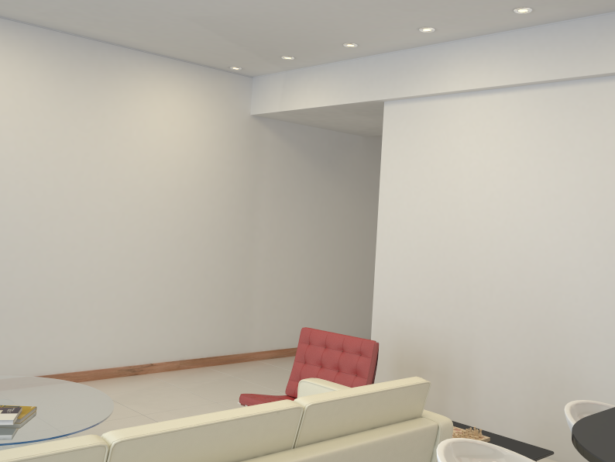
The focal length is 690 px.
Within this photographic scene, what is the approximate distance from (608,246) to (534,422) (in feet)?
4.64

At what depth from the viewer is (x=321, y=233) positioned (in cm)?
851

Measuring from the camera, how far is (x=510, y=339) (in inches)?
207

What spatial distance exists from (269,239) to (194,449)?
5639mm

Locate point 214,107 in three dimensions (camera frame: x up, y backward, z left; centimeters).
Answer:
(133, -734, 100)

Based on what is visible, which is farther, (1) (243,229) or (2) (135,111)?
(1) (243,229)

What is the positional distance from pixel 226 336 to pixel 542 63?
4.42 meters

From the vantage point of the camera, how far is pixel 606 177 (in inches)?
186

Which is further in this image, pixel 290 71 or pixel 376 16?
pixel 290 71

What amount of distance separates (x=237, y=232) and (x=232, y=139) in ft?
3.37

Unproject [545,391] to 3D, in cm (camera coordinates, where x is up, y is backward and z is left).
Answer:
(-117, -505, -175)

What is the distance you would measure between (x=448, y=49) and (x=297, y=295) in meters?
3.72

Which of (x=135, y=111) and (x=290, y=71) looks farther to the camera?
(x=290, y=71)

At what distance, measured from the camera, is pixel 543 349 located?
5068 millimetres

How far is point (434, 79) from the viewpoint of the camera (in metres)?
5.77

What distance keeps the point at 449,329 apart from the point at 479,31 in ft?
7.96

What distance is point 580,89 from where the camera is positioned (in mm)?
4888

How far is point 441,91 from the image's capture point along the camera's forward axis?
5708mm

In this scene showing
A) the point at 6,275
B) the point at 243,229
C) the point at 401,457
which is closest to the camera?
the point at 401,457

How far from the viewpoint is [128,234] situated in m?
6.77

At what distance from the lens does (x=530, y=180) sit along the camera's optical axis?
5169 millimetres

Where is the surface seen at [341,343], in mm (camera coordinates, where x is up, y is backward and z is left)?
(-792, -4927, -247)

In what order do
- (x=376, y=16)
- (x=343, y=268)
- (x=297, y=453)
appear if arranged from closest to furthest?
(x=297, y=453) < (x=376, y=16) < (x=343, y=268)
